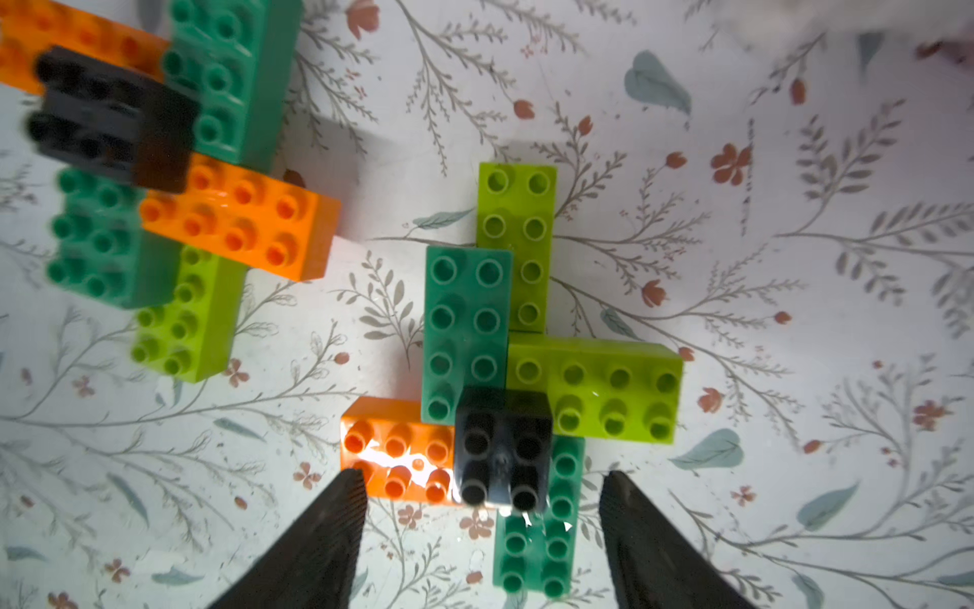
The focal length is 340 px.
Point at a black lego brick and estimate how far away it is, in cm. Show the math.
Position in the image: (113, 123)
Endpoints: (93, 173), (128, 71)
Apparent size = √((128 - 93)² + (173 - 71)²) = 108 px
Real size ≈ 3.3 cm
Distance = focal length × real size / apparent size = 340 × 3.3 / 108 = 10.4 cm
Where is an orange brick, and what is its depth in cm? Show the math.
Position in the image: (245, 216)
Endpoints: (226, 257), (255, 172)
Apparent size = √((255 - 226)² + (257 - 172)²) = 90 px
Real size ≈ 3.2 cm
Distance = focal length × real size / apparent size = 340 × 3.2 / 90 = 12.1 cm
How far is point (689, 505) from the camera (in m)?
0.171
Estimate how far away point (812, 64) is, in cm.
14.4
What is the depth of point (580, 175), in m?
0.155
